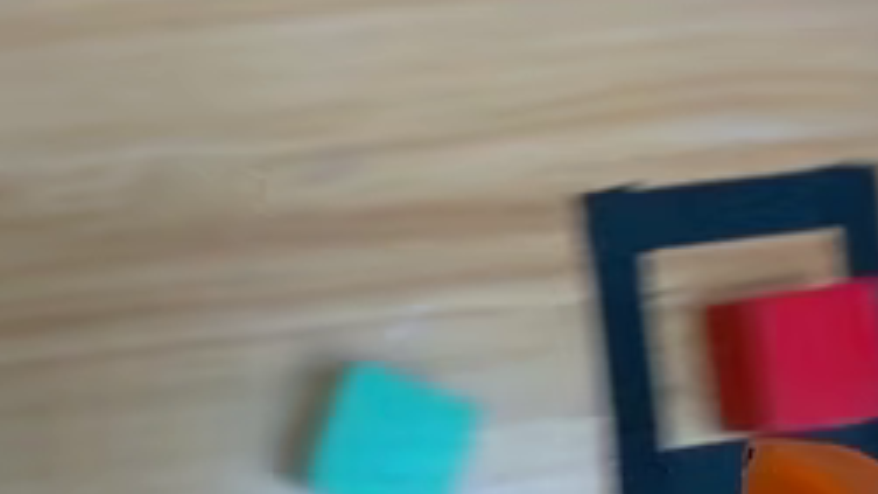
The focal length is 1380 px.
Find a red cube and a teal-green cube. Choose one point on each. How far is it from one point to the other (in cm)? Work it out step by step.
Red cube: pixel (806, 355), depth: about 39.7 cm
Teal-green cube: pixel (393, 443), depth: about 38.8 cm
Difference in the image plane: about 12.3 cm
Depth difference = 39.7 - 38.8 = 0.9 cm
Straight-line distance = sqrt(difference in the image plane^2 + depth difference^2) = sqrt(12.3^2 + 0.9^2) = 12.3 cm
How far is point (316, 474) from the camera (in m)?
0.39
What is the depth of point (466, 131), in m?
0.43
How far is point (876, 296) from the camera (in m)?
0.40
